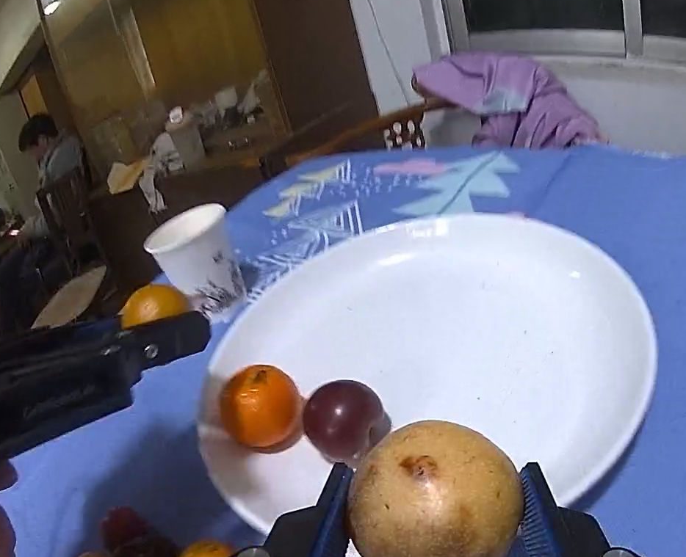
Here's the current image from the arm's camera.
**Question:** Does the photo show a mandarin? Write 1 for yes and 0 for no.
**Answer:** 1

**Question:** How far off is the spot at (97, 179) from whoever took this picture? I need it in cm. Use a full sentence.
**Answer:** The image puts the spot at (97, 179) at a depth of 176.8 centimetres.

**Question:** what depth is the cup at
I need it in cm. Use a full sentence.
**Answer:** The cup lies at roughly 34.5 centimetres from the camera.

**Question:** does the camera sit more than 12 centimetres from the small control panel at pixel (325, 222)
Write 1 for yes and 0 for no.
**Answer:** There isn't a small control panel in this view.

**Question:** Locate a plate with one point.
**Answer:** (510, 271)

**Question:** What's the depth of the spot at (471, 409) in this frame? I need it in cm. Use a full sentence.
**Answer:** The depth of the spot at (471, 409) is 22.0 centimetres.

